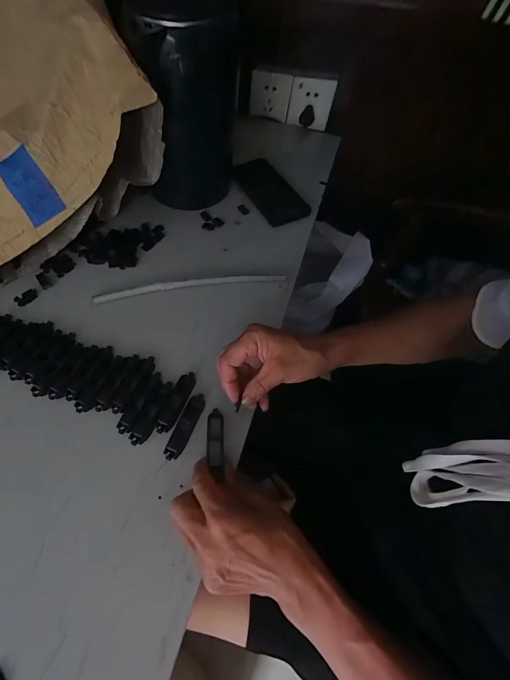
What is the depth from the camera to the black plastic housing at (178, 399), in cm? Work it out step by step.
Edge pixels: (191, 372), (159, 433)
True size across the line of sight ≈ 7.8 cm
Size in pixels = √((191 − 159)² + (433 − 372)²) = 69 px
Focal length ≈ 300 px
Depth = focal length × true size ÷ size in pixels = 300 × 7.8 ÷ 69 = 33.9 cm
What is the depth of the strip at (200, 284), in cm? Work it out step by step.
Edge pixels: (92, 297), (285, 275)
True size across the line of sight ≈ 27.1 cm
Size in pixels = √((285 − 92)² + (297 − 275)²) = 194 px
Depth = focal length × true size ÷ size in pixels = 300 × 27.1 ÷ 194 = 41.9 cm
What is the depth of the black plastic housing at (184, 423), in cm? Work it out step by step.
Edge pixels: (201, 393), (168, 460)
True size across the line of sight ≈ 8.1 cm
Size in pixels = √((201 − 168)² + (460 − 393)²) = 75 px
Depth = focal length × true size ÷ size in pixels = 300 × 8.1 ÷ 75 = 32.4 cm
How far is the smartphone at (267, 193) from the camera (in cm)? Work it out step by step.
Edge pixels: (241, 163), (295, 221)
True size across the line of sight ≈ 13.5 cm
Size in pixels = √((295 − 241)² + (221 − 163)²) = 79 px
Depth = focal length × true size ÷ size in pixels = 300 × 13.5 ÷ 79 = 51.3 cm
